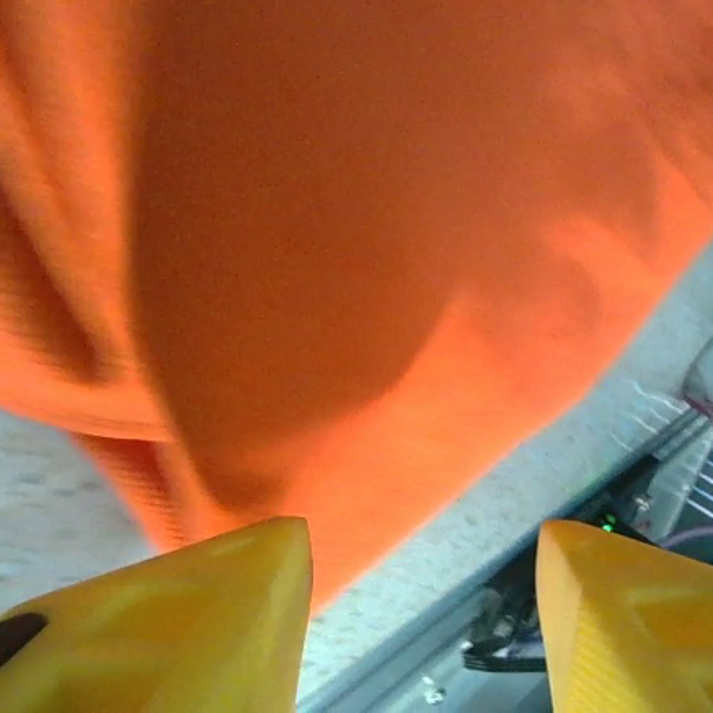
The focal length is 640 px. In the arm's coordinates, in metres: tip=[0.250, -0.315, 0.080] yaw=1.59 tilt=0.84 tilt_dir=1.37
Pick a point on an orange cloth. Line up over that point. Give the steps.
Orange cloth: pixel (310, 211)
Where the gripper would land: (225, 390)
Error right in the picture ~ 0.025 m
Error up in the picture ~ 0.030 m
Picture right, in the arm's axes = (cos(yaw), sin(yaw)) = (cos(1.59), sin(1.59)) = (-0.019, 1.000)
Picture up, in the arm's axes = (-sin(yaw), cos(yaw)) = (-1.000, -0.019)
Move = error right * picture right + error up * picture up = 0.025 * (-0.019, 1.000) + 0.030 * (-1.000, -0.019) = (-0.030, 0.024) m
Goal = tip + move = (0.250, -0.315) + (-0.030, 0.024) = (0.220, -0.291) m
Distance to move = sqrt((-0.030)**2 + 0.024**2) = 0.038 m
Already lined up (within 0.02 m)? 0.038 >= 0.02, so no
